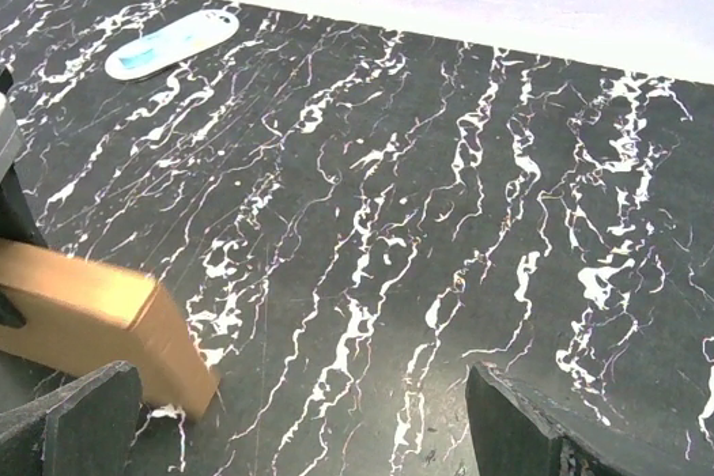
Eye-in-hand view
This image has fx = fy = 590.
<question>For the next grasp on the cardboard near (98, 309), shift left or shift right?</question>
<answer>Going by the photo, left.</answer>
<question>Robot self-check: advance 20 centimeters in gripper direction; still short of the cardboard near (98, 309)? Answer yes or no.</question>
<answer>no</answer>
